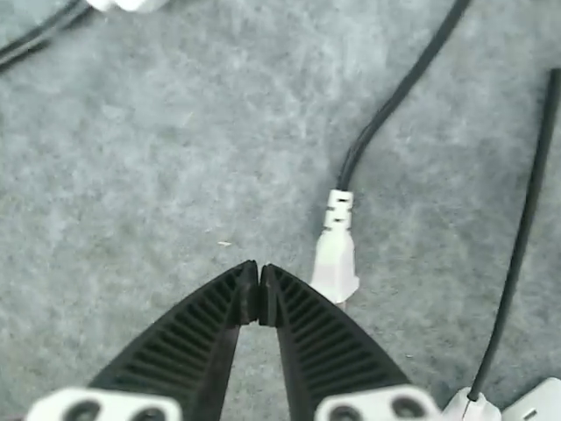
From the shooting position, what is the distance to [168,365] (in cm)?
8.6

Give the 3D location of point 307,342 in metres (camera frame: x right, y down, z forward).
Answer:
(0.005, 0.032, 0.095)

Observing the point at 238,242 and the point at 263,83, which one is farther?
the point at 238,242

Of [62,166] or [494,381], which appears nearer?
[62,166]

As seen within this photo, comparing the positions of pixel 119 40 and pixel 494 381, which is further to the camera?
pixel 494 381

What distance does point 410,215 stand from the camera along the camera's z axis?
0.152 m

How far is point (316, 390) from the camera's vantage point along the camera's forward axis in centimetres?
8.1

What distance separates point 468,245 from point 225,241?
96mm

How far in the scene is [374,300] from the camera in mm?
164

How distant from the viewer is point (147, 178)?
14.2cm

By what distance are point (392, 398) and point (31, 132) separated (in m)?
0.138

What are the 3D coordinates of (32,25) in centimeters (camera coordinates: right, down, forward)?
(-8.1, -5.8, 12.4)

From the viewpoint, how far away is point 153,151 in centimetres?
13.9

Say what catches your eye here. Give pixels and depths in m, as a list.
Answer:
- white two-prong plug (335, 264): 0.149 m

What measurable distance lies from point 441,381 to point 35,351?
0.177 metres

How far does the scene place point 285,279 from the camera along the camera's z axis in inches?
4.75

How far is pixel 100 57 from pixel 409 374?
0.579 ft

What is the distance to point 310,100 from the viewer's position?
0.443 feet
